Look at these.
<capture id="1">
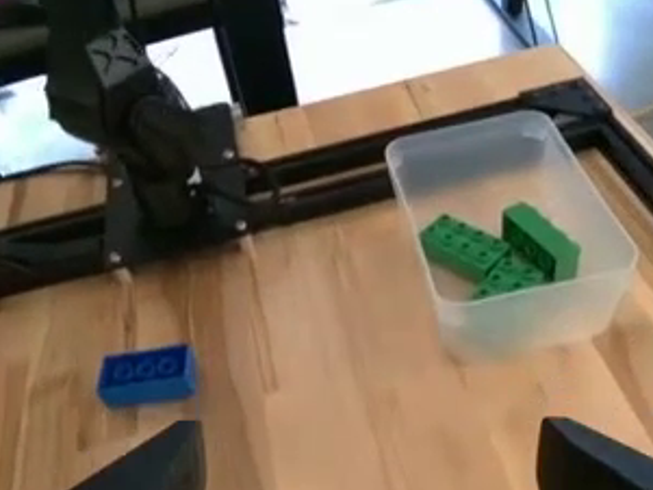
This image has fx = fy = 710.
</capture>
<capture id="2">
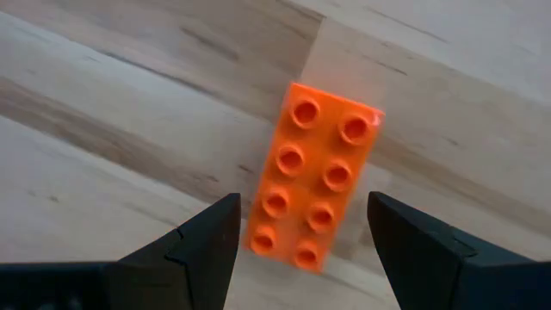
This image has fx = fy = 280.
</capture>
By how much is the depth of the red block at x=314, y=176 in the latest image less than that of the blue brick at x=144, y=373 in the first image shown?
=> 0.395 metres
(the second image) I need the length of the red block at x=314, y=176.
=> 0.063 metres
